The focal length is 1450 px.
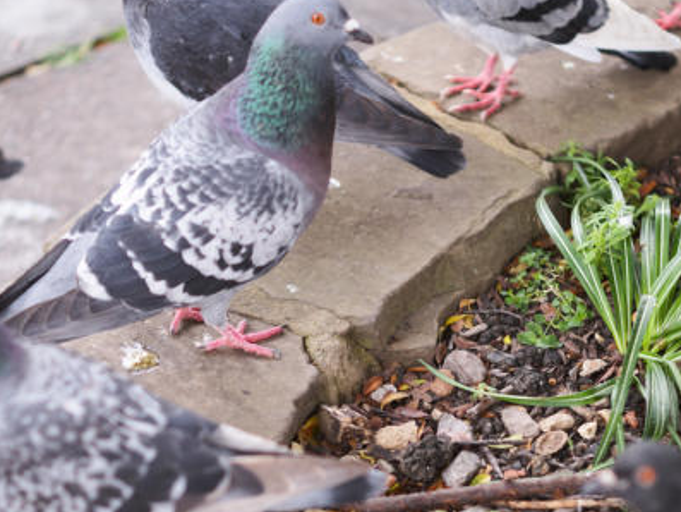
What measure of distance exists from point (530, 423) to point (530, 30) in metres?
1.19

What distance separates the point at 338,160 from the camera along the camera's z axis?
155 inches

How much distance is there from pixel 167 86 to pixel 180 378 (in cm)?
118

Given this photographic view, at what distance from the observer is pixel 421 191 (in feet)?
12.1

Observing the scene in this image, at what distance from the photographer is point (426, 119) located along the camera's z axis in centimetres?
364

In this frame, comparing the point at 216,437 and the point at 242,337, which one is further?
the point at 242,337

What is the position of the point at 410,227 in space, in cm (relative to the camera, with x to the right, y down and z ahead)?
(17, -7, 357)

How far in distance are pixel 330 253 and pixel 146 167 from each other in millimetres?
528

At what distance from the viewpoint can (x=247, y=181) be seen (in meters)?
3.19

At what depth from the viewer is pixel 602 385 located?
3.19m

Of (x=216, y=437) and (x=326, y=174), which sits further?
(x=326, y=174)

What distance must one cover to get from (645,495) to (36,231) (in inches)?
113

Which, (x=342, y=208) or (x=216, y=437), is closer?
(x=216, y=437)

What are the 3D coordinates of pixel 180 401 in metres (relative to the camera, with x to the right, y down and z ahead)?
(-0.33, 0.30, 3.02)

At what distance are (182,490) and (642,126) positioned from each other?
6.42 ft

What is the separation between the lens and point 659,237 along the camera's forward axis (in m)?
3.39

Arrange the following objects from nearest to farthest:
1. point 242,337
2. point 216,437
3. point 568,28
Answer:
point 216,437 → point 242,337 → point 568,28

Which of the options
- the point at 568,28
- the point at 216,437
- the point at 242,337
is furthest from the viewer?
the point at 568,28

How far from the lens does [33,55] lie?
5543mm

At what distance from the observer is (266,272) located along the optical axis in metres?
3.32

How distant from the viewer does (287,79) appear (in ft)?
10.5

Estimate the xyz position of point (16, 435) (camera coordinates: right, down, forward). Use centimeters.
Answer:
(-56, 31, 251)

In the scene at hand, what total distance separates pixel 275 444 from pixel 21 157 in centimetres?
260
